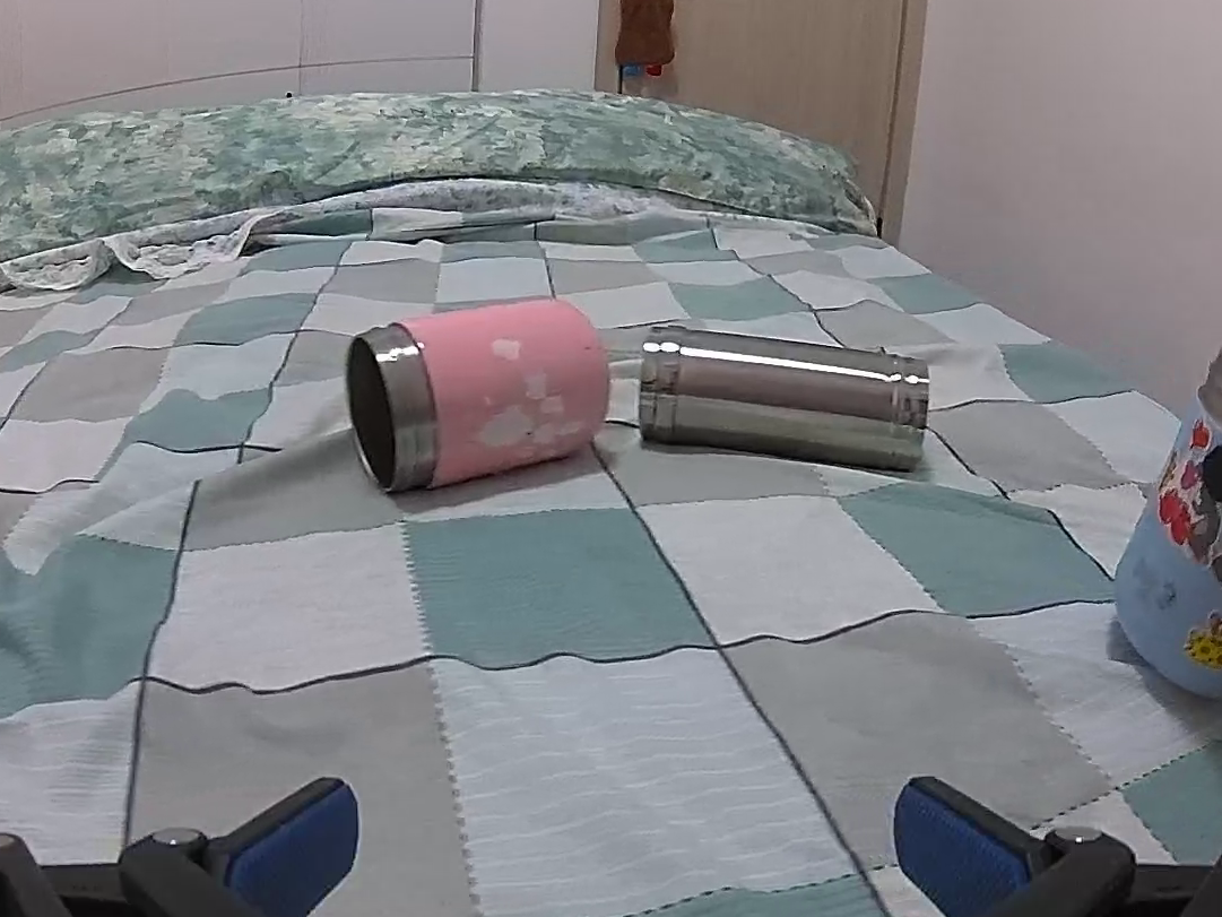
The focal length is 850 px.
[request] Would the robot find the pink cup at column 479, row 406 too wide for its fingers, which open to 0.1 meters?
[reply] Nope
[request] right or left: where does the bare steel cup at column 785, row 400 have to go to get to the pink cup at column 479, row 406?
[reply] left
